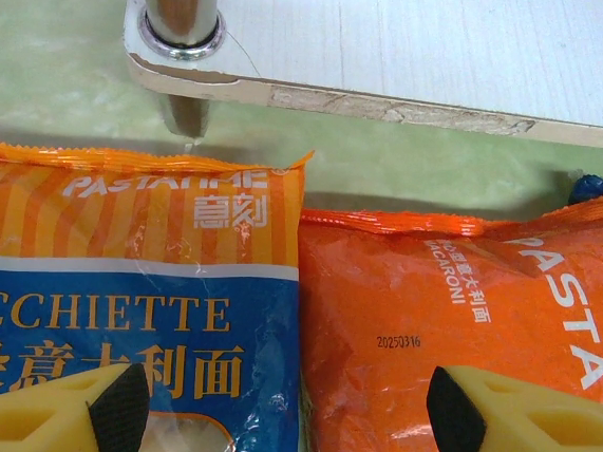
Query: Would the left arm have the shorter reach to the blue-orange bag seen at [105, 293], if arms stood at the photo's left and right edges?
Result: Yes.
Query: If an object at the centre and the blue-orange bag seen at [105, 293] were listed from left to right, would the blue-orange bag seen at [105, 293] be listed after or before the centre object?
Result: Before.
